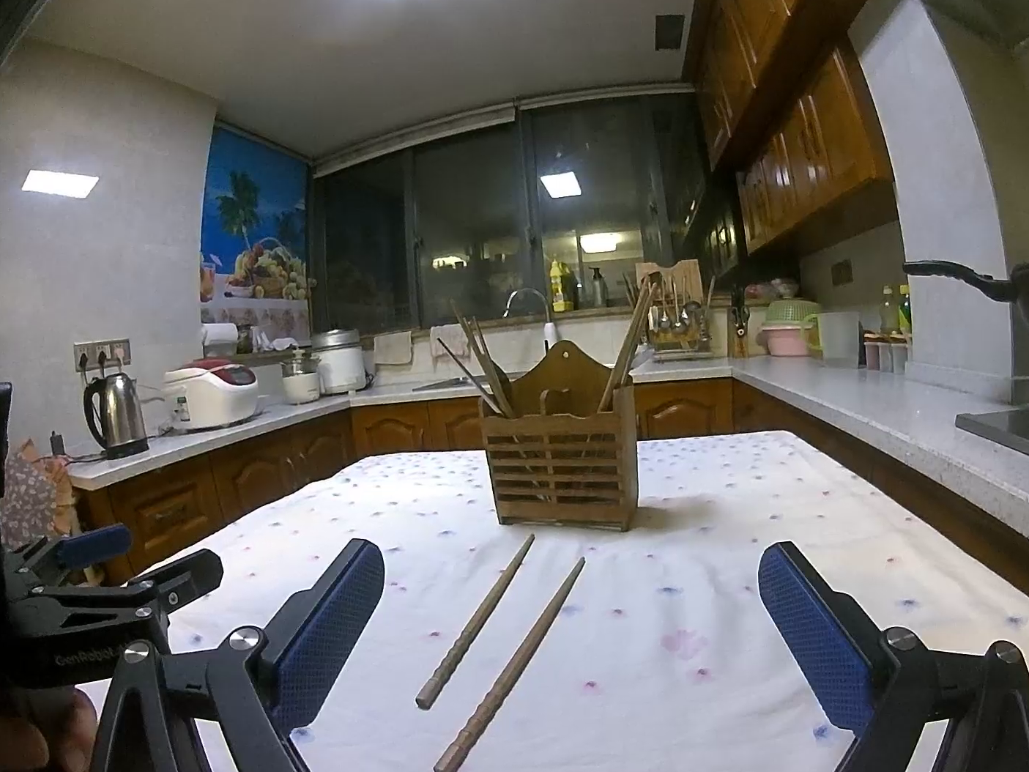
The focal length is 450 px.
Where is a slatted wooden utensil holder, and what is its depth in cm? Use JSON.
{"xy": [565, 463], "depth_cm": 42.9}
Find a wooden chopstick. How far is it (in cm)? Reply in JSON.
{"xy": [431, 691], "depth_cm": 21.3}
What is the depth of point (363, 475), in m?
0.685
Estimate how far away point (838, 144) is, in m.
0.834
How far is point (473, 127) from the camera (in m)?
2.030
